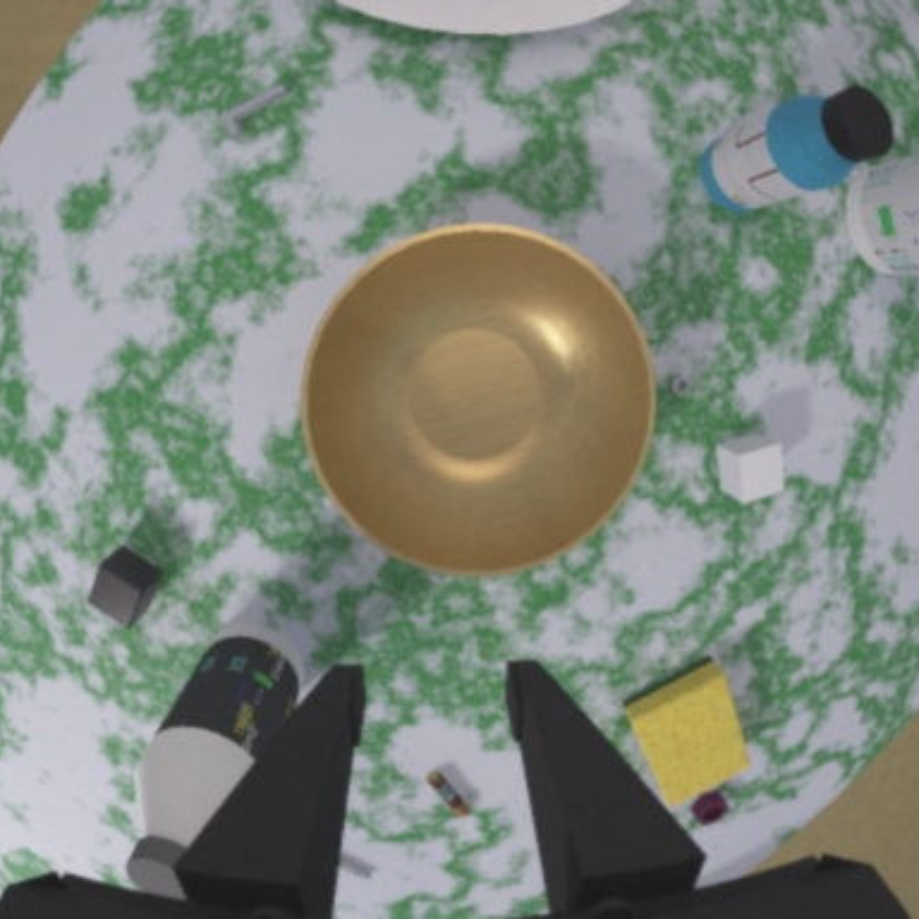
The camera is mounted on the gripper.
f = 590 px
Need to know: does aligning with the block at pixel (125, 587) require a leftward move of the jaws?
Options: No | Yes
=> Yes
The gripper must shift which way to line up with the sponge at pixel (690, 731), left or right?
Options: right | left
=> right
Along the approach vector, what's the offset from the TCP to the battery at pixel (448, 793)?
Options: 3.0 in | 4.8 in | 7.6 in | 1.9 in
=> 7.6 in
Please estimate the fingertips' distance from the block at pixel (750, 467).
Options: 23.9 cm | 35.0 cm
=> 23.9 cm
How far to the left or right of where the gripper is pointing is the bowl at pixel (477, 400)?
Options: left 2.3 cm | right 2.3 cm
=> right 2.3 cm
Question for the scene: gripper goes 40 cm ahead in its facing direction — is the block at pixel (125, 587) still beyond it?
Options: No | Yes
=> No
